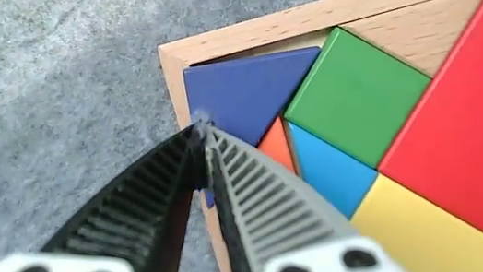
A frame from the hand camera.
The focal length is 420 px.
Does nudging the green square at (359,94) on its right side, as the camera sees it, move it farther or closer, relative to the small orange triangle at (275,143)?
closer
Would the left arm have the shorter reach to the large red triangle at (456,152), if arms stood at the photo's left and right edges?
no
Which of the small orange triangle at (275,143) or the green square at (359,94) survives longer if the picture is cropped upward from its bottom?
the green square
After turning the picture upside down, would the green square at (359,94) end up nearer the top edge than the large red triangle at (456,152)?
no
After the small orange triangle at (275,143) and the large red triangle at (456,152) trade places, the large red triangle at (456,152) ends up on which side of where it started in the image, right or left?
left
